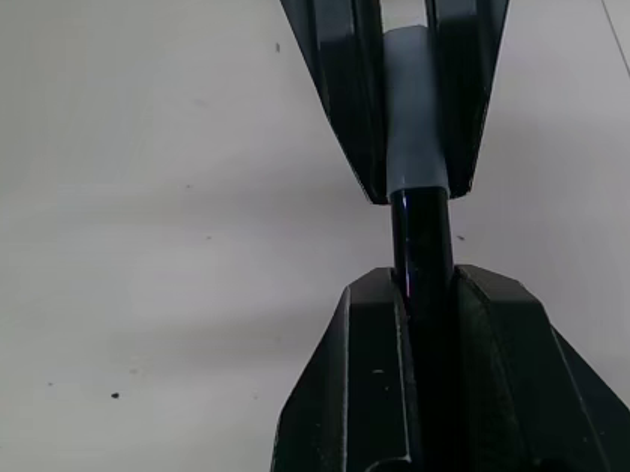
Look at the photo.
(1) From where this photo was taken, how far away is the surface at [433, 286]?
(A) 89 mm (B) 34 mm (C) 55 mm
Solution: (A)
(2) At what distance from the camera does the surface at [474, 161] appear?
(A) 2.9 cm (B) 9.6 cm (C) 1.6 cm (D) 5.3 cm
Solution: (B)
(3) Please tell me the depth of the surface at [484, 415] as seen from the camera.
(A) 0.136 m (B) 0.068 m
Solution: (B)
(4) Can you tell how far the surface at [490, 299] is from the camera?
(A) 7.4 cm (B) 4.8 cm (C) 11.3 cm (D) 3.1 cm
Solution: (A)
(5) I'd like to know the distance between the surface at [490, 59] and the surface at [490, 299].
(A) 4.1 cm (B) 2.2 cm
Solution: (A)
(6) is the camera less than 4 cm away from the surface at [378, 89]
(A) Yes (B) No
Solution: (B)
